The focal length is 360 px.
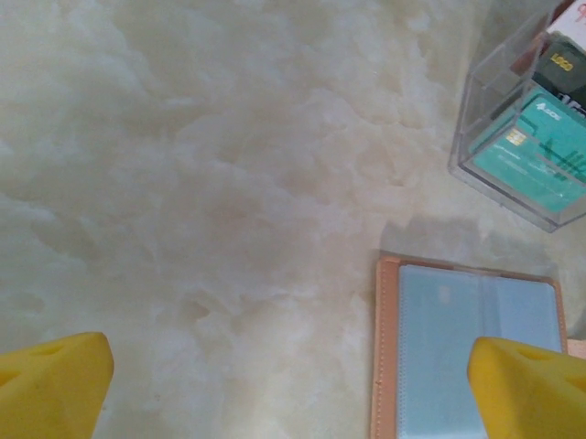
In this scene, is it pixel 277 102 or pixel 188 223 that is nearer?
pixel 188 223

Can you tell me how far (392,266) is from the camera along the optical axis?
21.3 cm

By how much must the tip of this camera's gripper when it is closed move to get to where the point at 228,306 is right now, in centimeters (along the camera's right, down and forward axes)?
(-3.0, 0.7, 8.3)

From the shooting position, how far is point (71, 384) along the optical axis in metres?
0.079

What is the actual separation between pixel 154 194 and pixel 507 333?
0.226 m

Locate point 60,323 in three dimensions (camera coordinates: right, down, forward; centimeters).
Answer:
(-9.6, 4.3, 15.1)

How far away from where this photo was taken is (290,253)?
195 mm

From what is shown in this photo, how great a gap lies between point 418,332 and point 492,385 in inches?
4.86

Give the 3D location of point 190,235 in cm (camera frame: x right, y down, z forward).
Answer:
(-4.7, 0.6, 17.8)

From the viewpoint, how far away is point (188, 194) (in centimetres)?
18.2

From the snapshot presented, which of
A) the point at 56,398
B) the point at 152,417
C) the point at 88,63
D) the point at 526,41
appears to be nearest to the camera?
the point at 56,398

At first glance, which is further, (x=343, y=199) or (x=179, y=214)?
(x=343, y=199)

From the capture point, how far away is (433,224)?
0.235 metres

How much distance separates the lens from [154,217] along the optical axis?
0.568 ft

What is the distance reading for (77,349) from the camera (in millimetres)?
80

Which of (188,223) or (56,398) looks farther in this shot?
(188,223)

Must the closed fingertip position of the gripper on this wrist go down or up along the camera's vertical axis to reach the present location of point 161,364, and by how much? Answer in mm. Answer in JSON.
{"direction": "down", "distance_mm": 30}

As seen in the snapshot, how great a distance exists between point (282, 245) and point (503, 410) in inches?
5.04

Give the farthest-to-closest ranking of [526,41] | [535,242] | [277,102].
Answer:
1. [535,242]
2. [526,41]
3. [277,102]

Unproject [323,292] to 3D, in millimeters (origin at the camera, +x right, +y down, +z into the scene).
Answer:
(20, 38, 197)

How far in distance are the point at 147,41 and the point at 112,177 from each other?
7.8cm

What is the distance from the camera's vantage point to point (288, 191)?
202 mm

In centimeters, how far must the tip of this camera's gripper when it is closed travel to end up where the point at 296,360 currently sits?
9.7

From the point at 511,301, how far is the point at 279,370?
161mm

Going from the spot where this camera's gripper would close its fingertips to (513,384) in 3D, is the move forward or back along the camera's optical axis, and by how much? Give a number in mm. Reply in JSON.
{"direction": "back", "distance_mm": 17}

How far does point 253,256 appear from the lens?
0.613ft

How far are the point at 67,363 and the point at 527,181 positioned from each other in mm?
286
